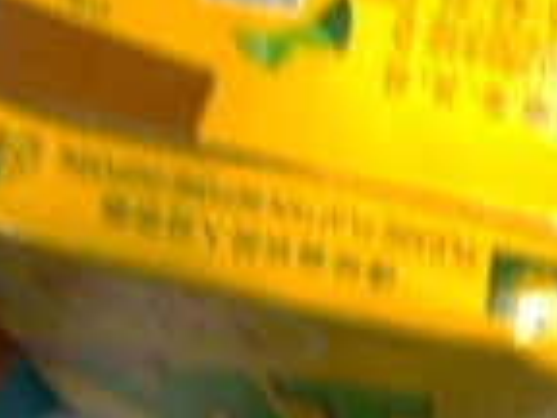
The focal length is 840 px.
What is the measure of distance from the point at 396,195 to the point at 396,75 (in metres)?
0.012

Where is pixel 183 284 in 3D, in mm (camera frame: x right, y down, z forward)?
(-8, 6, 69)

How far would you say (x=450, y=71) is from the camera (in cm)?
7.8

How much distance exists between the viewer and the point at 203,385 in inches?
3.69

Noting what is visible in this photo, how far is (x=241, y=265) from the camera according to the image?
0.231ft

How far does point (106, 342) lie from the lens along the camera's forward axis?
0.087m

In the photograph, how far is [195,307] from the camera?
0.229ft

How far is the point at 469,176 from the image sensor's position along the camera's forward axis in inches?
2.92

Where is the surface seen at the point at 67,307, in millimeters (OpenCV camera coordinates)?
(-20, 9, 78)

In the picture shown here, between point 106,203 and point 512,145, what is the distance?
0.035 metres

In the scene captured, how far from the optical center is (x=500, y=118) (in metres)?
0.076

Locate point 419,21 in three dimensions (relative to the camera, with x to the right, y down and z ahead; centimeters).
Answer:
(1.3, -1.7, 8.0)

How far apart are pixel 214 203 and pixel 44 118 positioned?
18mm

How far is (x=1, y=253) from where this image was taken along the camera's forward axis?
0.068 metres

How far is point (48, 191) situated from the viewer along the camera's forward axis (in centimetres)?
7.0

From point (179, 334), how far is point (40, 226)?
0.018 meters

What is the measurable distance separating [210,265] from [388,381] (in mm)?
20
